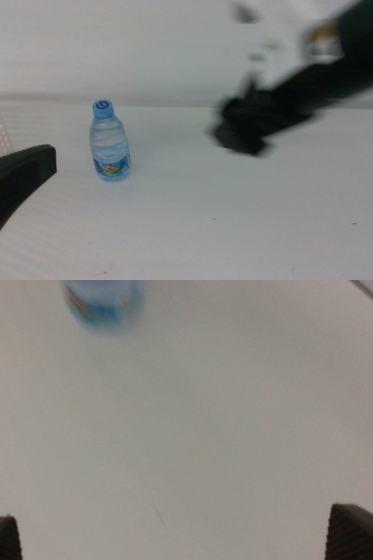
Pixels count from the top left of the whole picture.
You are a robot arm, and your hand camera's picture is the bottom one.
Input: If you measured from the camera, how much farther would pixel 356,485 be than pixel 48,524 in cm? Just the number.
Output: 5.8
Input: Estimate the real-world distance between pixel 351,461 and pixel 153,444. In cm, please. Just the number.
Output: 17.0
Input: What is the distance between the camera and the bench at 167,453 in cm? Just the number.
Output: 38.2
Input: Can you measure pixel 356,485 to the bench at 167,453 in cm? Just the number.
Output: 16.2
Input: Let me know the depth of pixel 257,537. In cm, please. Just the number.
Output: 37.8
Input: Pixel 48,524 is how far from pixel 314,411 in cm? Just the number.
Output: 24.4
